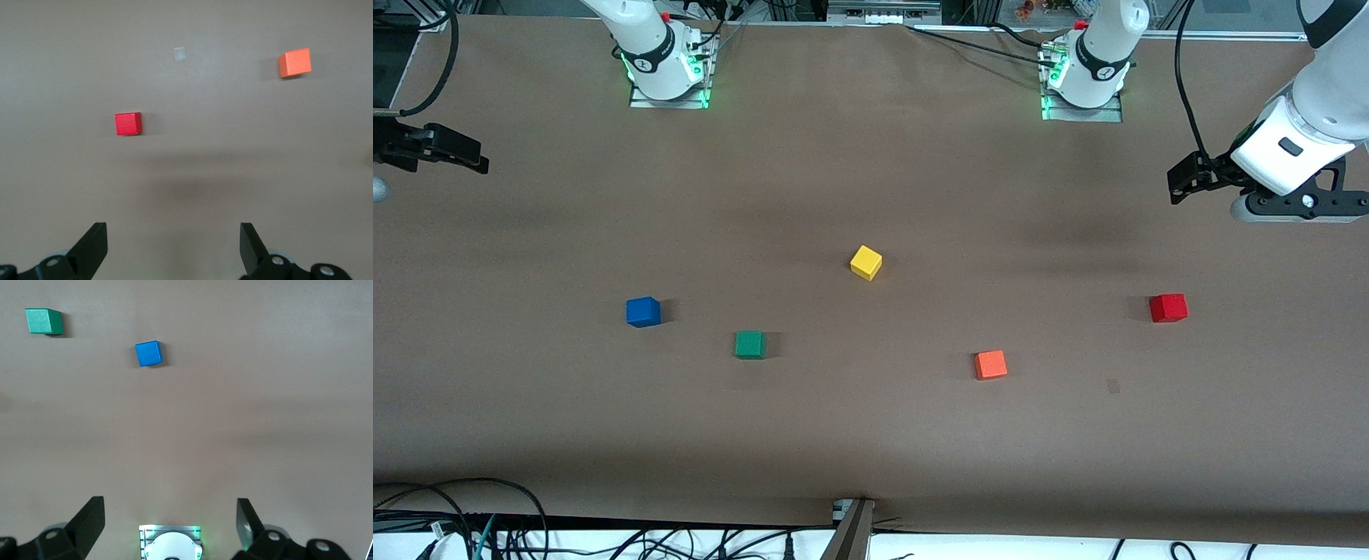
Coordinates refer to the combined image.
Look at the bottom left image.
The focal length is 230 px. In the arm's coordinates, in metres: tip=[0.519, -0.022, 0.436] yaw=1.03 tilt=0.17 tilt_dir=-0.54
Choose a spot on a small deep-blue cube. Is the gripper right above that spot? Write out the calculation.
Small deep-blue cube: at (149, 353)
Going straight down, the gripper lands at: (181, 395)
Error right in the image ≈ -0.072 m
Error up in the image ≈ 0.104 m
Image right, in the arm's axes = (cos(yaw), sin(yaw)) = (cos(1.03), sin(1.03)) = (0.515, 0.857)
Image up, in the arm's axes = (-sin(yaw), cos(yaw)) = (-0.857, 0.515)
Move = error right × image right + error up × image up = -0.072 × (0.515, 0.857) + 0.104 × (-0.857, 0.515) = (-0.126, -0.008) m
Target = tip + move = (0.519, -0.022) + (-0.126, -0.008) = (0.393, -0.030) m
Distance to move = √((-0.126)² + (-0.008)²) = 0.126 m
Lined up (within 0.02 m)? 0.126 ≥ 0.02, so no
